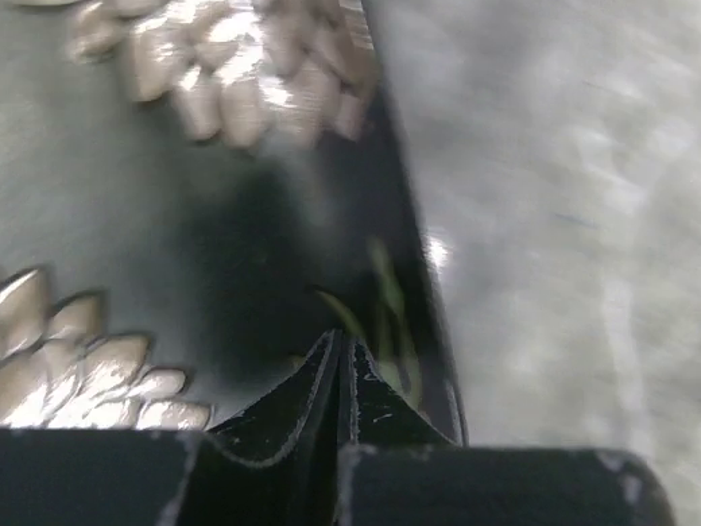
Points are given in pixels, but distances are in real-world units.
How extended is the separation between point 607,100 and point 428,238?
0.058m

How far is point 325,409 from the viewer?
9.1cm

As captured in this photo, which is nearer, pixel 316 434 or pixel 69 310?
pixel 316 434

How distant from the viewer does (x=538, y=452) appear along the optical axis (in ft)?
0.106

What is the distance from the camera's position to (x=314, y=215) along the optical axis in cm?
13.8

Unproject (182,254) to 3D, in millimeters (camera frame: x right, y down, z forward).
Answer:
(-42, -2, 134)

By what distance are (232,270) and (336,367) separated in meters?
0.042

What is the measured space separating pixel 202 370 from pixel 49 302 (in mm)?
41

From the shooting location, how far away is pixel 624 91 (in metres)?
0.134

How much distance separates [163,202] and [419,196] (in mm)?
66

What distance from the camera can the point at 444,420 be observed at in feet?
0.533

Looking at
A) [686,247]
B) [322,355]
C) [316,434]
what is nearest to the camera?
[316,434]

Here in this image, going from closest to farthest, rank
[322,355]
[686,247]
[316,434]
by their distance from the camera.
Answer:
[316,434] < [322,355] < [686,247]

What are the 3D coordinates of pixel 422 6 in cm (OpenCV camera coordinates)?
(1.7, -6.1, 12.7)

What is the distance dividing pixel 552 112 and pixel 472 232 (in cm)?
3.7

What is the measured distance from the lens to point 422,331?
0.153m

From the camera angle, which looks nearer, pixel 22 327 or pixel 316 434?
pixel 316 434

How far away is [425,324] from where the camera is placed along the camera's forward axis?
0.500ft

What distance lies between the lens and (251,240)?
0.137 m

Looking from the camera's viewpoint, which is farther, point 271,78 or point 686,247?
point 686,247

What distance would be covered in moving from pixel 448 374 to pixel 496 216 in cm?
5.0

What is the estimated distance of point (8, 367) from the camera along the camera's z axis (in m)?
0.131

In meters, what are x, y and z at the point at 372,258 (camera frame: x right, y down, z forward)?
(0.006, -0.001, 0.144)
